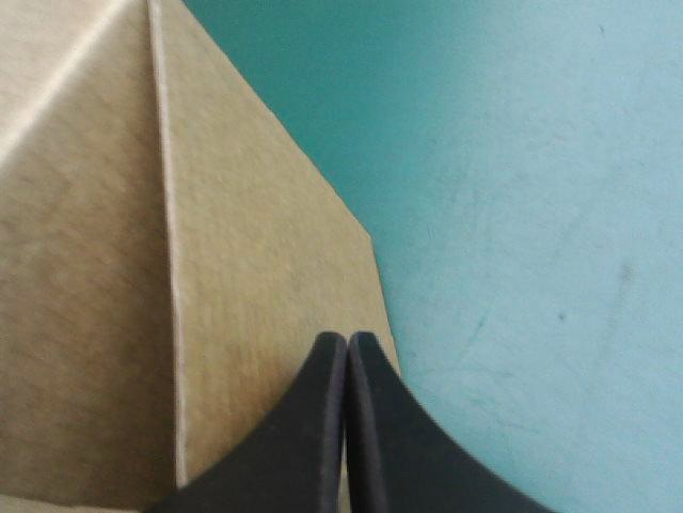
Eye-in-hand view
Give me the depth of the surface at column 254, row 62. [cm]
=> Around 35.9 cm.
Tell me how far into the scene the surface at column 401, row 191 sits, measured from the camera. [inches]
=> About 11.8 in from the camera.
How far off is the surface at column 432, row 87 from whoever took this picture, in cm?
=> The camera is 32.1 cm from the surface at column 432, row 87.
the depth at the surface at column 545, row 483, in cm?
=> Roughly 22.9 cm from the viewpoint.
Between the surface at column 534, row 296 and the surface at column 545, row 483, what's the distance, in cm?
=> 8.3 cm or so.
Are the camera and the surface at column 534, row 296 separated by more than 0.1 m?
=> yep
